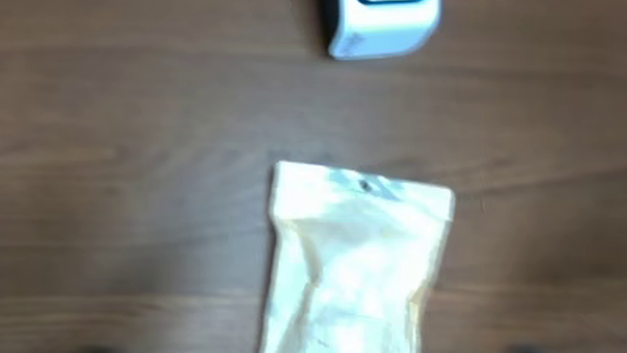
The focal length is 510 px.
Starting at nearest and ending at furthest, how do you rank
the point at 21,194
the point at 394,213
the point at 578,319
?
1. the point at 21,194
2. the point at 394,213
3. the point at 578,319

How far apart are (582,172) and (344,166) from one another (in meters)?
0.260

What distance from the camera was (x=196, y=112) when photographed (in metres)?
0.444

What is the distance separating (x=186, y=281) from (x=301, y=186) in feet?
0.415

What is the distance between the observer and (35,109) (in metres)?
0.408

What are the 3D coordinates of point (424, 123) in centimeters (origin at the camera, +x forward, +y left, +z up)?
(50.4, -10.6, 5.0)

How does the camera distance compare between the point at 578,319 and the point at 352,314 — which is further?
the point at 578,319

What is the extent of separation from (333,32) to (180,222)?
0.214m

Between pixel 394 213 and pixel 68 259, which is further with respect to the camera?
pixel 394 213

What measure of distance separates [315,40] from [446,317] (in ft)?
0.941

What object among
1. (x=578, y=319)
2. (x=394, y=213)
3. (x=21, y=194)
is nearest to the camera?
(x=21, y=194)

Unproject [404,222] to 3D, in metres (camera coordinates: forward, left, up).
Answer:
(0.456, -0.079, -0.041)

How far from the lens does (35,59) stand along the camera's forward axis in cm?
41.3

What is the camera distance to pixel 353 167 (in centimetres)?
47.7

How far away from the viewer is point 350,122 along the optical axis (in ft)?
1.584

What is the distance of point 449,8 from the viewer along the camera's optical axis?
0.530m

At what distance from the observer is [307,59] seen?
0.480 meters

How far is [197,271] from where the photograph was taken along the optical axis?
42.6cm

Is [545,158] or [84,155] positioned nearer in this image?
[84,155]

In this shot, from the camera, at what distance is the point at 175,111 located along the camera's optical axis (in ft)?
1.443

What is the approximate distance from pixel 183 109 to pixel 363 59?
177 millimetres

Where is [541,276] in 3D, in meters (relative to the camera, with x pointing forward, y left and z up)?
(0.517, -0.225, -0.100)

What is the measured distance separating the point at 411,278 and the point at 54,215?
306mm
